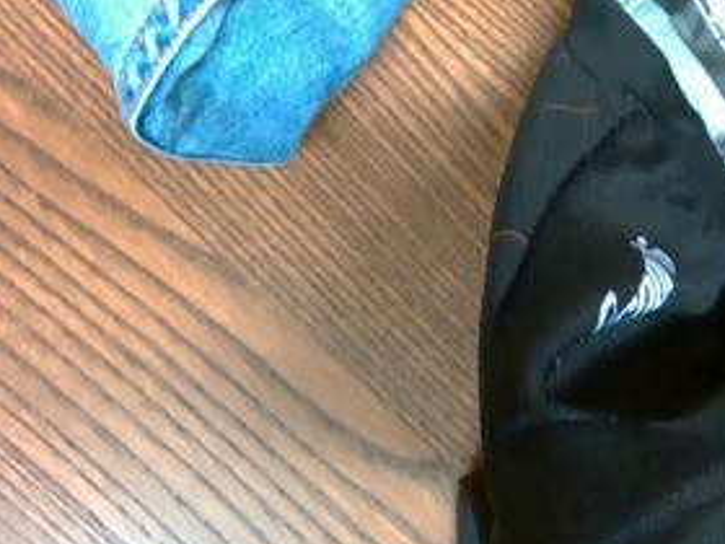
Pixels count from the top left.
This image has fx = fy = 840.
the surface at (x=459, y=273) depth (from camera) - 0.25 m
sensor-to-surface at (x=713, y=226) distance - 0.24 m
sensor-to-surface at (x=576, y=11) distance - 0.25 m
